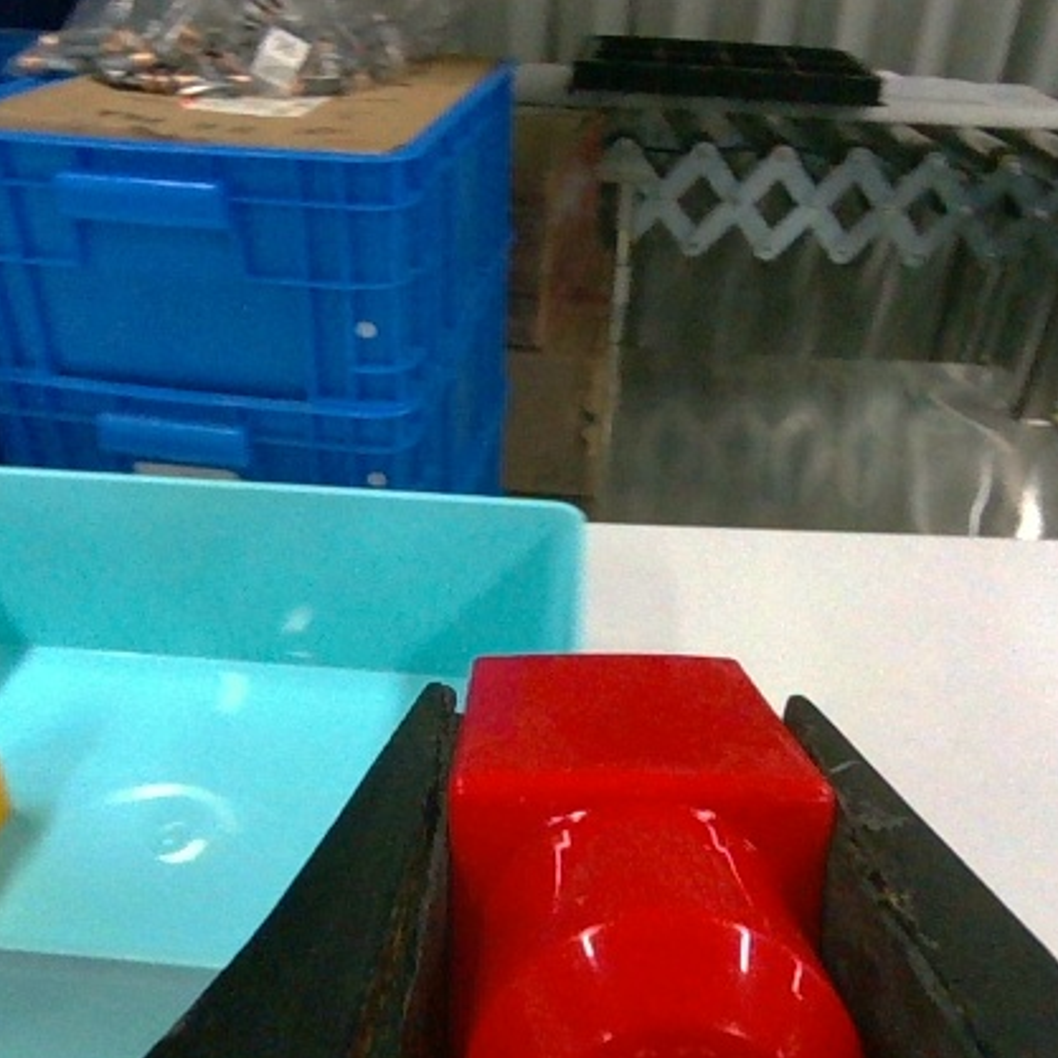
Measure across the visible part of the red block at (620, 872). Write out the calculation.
True span ≈ 2.9 cm
Edges: (452, 872), (823, 872)
Span in the image = 823 - 452 = 371 px
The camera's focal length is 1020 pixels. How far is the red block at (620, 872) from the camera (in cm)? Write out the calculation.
Depth = focal length × true span / span in the image = 1020 × 2.9 / 371 = 8.0 cm
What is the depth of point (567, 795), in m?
0.08
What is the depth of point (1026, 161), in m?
1.44
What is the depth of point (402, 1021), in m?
0.06
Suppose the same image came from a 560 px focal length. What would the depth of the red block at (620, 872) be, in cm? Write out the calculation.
Depth = focal length × true span / span in the image = 560 × 2.9 / 371 = 4.4 cm
